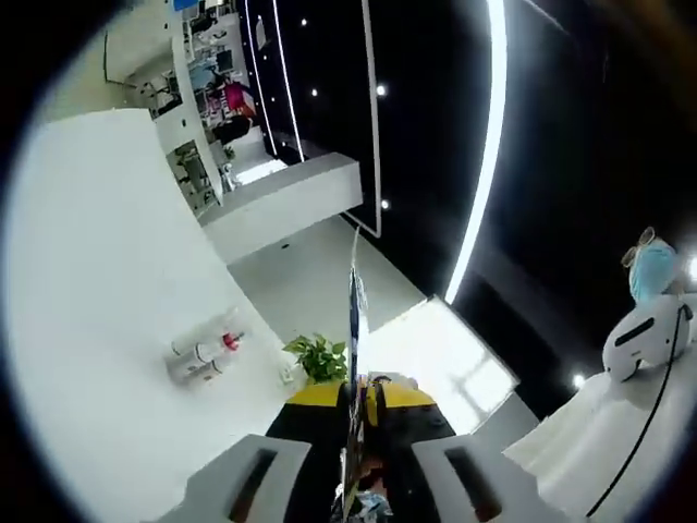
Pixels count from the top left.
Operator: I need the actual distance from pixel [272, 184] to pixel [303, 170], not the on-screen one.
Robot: About 0.45 m, straight-line.
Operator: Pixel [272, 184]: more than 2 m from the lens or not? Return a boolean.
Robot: True
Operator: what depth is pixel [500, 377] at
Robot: The camera is 2.31 m from pixel [500, 377].
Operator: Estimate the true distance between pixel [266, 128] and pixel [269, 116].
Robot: ~0.35 m
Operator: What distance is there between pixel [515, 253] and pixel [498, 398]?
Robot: About 1.74 m.
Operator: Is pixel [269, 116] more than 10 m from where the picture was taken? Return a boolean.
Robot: False
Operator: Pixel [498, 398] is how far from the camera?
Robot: Looks like 2.15 m.
